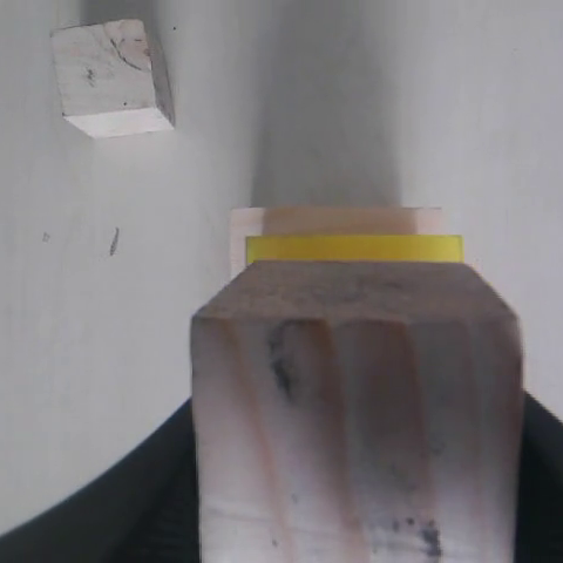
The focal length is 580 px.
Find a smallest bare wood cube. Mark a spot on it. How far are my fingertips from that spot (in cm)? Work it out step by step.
Where the fingertips would meet: at (358, 422), depth ≈ 12.0 cm
Smallest bare wood cube: at (358, 395), depth ≈ 7.7 cm
Forward = object depth - fingertip depth = 7.7 - 12.0 = -4.3 cm
Right of the fingertips ≈ -0.1 cm
Down from the fingertips ≈ -1.6 cm
Straight-line distance = √(forward² + right² + down²) = √((-4.3)² + (-0.1)² + (-1.6)²) = 4.6 cm
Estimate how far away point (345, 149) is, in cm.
31.5
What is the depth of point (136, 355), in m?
0.298
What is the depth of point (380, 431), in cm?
7.7
